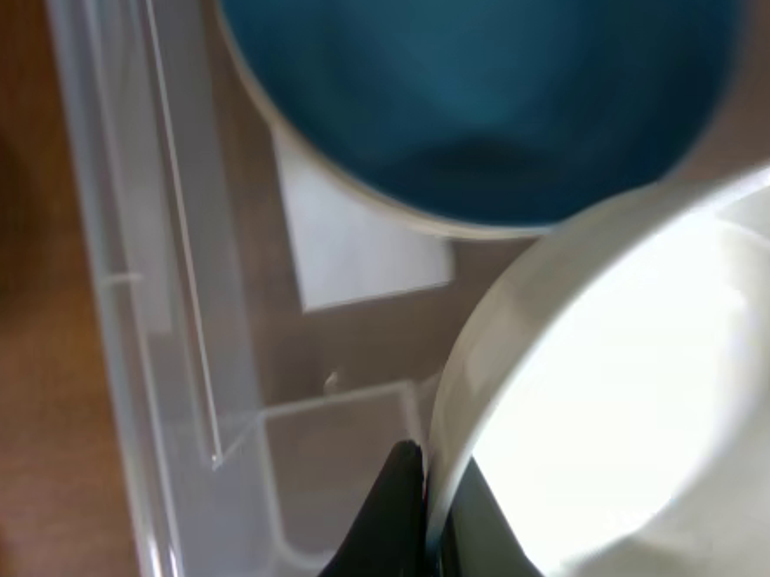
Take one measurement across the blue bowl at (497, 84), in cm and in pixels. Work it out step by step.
Physical size ≈ 18.3 cm
Opposite edges: (265, 92), (720, 92)
Apparent size = 720 − 265 = 455 px
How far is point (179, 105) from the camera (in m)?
0.251
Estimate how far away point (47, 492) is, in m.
0.234
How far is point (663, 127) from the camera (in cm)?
23.7
